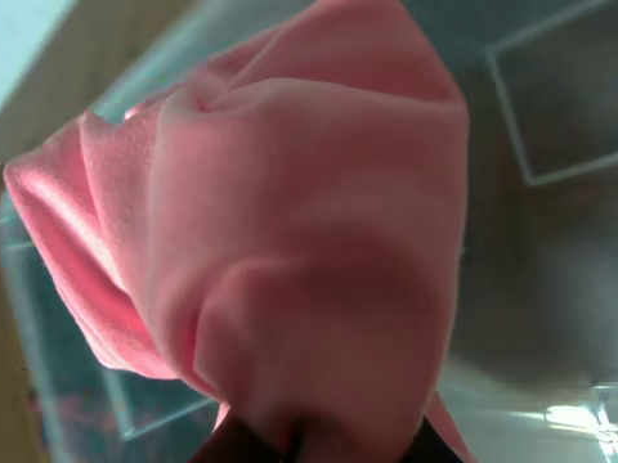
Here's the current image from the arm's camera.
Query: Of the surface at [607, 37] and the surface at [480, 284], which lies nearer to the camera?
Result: surface at [607, 37]
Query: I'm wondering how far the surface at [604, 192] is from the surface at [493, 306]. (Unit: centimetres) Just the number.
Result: 7.6
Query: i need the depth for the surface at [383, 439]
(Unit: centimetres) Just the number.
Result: 6.1
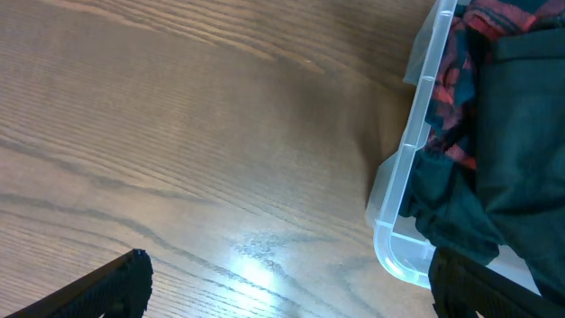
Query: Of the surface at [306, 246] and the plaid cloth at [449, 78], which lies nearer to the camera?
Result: plaid cloth at [449, 78]
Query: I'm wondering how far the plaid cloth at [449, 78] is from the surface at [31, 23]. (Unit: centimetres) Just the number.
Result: 48.5
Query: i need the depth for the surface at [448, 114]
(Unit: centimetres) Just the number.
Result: 22.6
